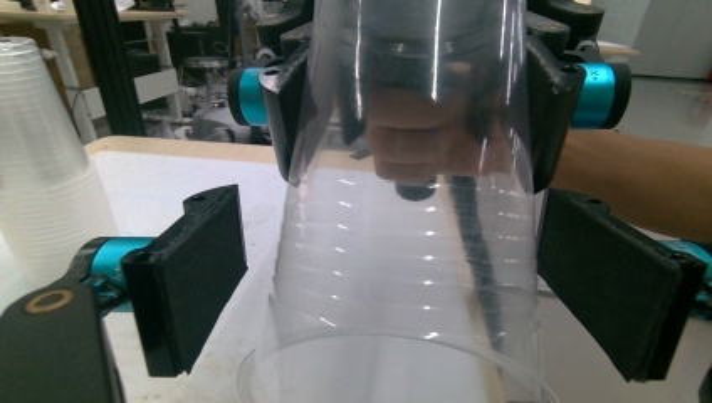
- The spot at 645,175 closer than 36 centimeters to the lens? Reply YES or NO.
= YES
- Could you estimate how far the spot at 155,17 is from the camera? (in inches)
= 90.1
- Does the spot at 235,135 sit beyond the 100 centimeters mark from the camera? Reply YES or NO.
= YES
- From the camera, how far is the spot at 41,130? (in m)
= 0.249
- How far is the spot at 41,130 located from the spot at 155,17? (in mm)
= 2553
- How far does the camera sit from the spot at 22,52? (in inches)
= 9.2
